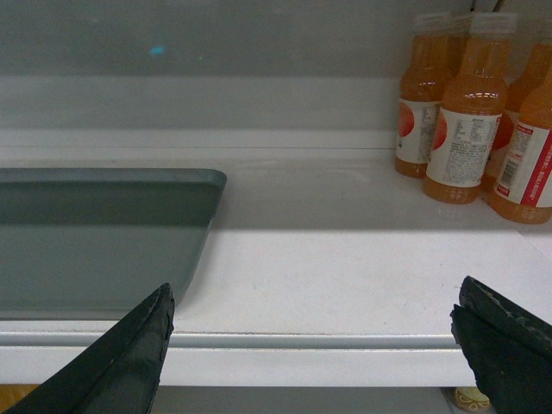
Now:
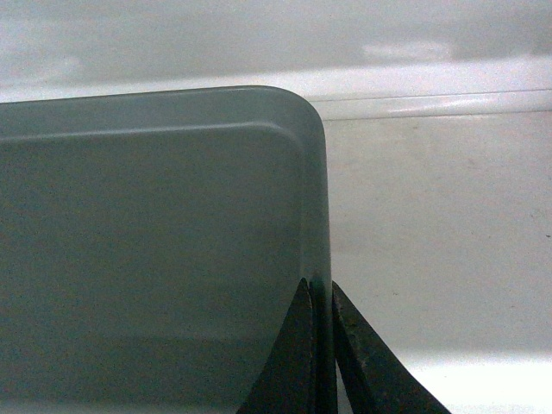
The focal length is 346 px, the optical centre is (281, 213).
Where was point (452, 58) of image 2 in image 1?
[310, 128]
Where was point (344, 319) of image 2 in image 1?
on the gripper
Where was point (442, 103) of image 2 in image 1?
[309, 152]
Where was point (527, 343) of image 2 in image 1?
[316, 229]
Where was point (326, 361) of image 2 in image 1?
on the gripper
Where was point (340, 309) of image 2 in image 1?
on the gripper
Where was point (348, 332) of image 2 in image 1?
on the gripper
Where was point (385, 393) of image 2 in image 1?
on the gripper
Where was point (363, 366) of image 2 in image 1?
on the gripper
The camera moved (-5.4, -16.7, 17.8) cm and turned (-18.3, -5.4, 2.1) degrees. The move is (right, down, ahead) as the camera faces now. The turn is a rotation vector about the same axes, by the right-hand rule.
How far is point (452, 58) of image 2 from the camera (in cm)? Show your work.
Match in image 1: (310, 128)
Lens distortion: small
Without the rotation = (310, 128) rotated by (18.3, 5.4, -2.1) degrees = (344, -8)
Parallax in x = 344 - 452 = -108 px
Pixels from centre = 344 - 281 = 63 px
Depth = (focal length * move right - pixels from centre * move ahead) / parallax = (346 * (-5.4) - 63 * 17.8) / (-108) = (-1868.4 - 1121.4) / (-108) = -2989.8 / (-108) = 27.7 cm
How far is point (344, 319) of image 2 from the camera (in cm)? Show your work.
Match in image 1: it moves with the camera, so can't triangulate
Depth by eye: about 8.1 cm
